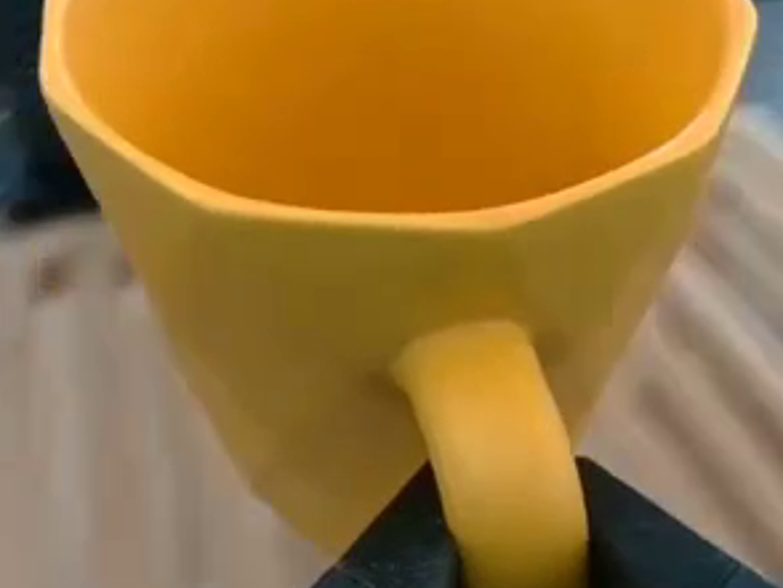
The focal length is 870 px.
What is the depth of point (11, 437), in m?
0.23
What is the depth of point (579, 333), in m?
0.10
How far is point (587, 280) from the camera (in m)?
0.10
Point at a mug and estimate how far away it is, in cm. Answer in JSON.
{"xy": [392, 59], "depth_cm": 14.9}
